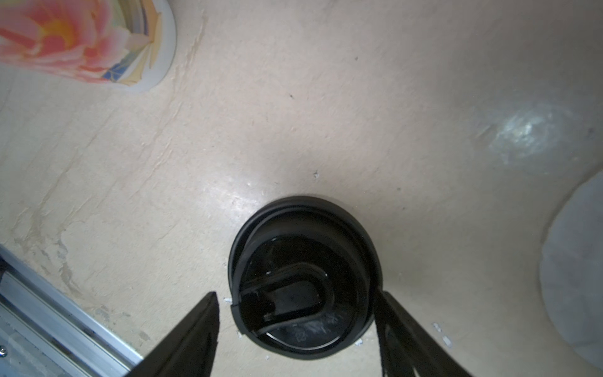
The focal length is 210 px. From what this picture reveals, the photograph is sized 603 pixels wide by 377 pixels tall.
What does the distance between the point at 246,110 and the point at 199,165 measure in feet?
0.145

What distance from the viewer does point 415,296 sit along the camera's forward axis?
0.409 feet

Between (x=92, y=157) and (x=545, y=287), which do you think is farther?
(x=92, y=157)

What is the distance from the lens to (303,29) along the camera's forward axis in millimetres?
116

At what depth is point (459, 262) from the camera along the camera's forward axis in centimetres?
11.9

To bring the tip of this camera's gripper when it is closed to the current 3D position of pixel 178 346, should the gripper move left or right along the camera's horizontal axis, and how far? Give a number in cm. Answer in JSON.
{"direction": "left", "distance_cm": 3.8}

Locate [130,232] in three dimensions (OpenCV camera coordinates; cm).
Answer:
(-11.7, 3.0, 14.9)

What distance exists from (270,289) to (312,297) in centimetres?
2.1

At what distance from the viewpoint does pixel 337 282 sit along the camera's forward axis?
0.102 meters

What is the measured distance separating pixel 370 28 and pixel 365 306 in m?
0.132

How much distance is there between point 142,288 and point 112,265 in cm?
2.8

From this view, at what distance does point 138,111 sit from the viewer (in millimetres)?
137

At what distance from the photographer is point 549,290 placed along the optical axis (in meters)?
0.113

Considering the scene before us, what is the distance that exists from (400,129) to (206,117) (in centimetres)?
11.3

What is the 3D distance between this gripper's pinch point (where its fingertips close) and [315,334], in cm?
2.3

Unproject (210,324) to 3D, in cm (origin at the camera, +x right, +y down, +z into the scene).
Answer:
(-3.6, 5.3, 8.7)

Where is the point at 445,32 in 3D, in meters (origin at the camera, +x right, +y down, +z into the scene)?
(0.074, -0.072, 0.106)

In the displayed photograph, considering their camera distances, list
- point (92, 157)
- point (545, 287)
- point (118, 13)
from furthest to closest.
point (92, 157) → point (545, 287) → point (118, 13)

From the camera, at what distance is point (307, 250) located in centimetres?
10.4

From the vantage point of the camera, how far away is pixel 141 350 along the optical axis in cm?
16.0

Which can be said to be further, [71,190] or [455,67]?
[71,190]

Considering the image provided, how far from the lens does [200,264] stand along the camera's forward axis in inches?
5.65

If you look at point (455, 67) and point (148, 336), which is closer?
point (455, 67)

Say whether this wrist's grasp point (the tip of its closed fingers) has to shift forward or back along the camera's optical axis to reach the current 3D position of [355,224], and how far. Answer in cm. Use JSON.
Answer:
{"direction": "forward", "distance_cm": 2.5}

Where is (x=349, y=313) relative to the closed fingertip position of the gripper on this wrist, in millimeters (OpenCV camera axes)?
(24, 7, 8)

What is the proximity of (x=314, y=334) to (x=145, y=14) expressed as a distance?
0.169 m

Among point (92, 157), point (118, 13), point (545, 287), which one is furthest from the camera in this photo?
point (92, 157)
